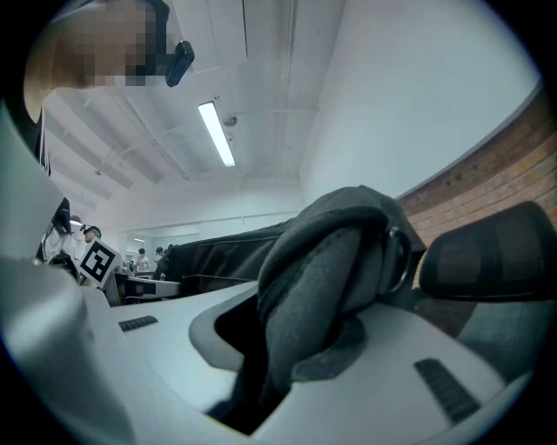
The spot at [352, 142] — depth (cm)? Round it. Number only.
102
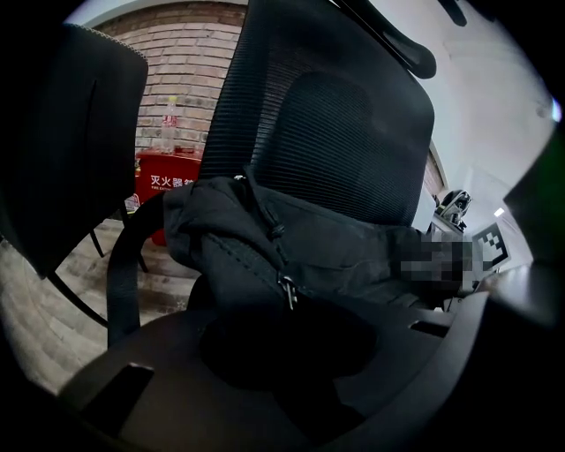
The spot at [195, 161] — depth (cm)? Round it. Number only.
44
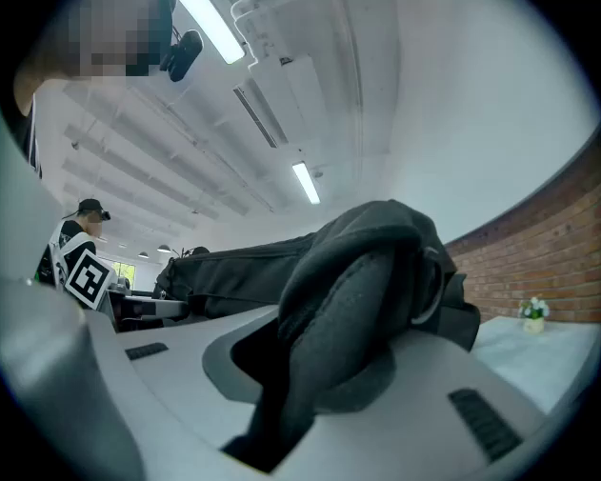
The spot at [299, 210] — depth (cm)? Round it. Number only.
397
